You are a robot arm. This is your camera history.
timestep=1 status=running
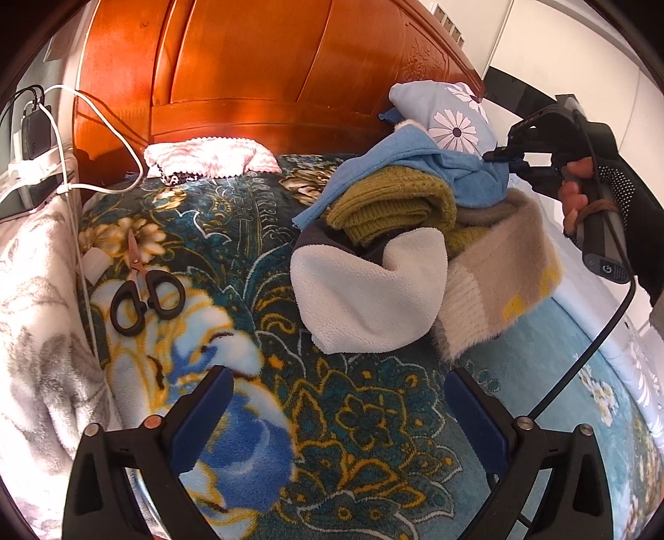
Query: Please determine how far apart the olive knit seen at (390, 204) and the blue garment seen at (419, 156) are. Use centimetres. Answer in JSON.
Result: {"result_cm": 5.7}
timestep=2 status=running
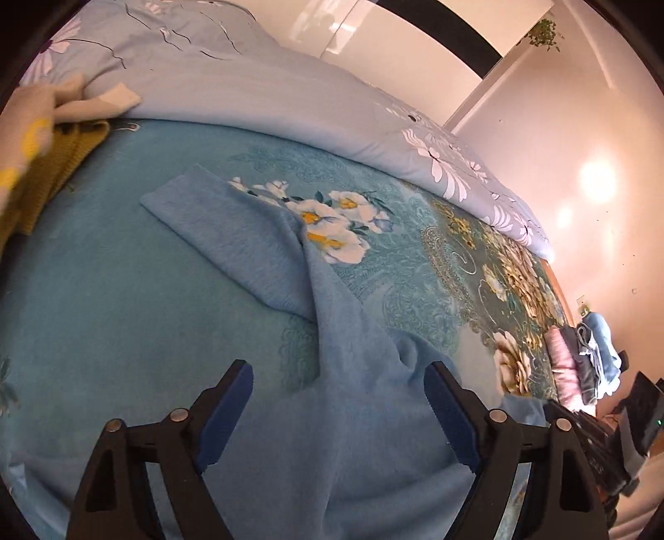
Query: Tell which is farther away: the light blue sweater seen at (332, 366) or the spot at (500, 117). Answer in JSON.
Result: {"result": "spot at (500, 117)"}
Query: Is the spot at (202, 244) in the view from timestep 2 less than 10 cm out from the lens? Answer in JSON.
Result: {"result": false}
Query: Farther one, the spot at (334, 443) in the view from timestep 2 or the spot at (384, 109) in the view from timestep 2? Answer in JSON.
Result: {"result": "spot at (384, 109) in the view from timestep 2"}
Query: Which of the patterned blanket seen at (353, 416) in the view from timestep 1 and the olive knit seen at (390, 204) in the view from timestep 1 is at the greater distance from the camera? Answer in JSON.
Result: {"result": "olive knit"}
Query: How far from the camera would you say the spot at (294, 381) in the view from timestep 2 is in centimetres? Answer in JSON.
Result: {"result_cm": 19.2}
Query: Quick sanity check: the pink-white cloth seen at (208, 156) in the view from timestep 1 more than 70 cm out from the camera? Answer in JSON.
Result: {"result": false}
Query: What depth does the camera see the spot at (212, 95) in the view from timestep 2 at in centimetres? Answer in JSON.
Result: {"result_cm": 28.0}
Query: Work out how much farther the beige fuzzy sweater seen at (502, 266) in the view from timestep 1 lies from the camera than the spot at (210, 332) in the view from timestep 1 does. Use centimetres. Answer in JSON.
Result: {"result_cm": 4.4}
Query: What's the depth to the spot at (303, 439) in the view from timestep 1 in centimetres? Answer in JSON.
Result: {"result_cm": 14.1}
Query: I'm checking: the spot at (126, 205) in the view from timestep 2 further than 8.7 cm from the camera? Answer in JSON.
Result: {"result": true}
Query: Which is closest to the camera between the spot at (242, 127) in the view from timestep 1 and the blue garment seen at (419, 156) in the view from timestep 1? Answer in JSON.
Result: {"result": "blue garment seen at (419, 156) in the view from timestep 1"}
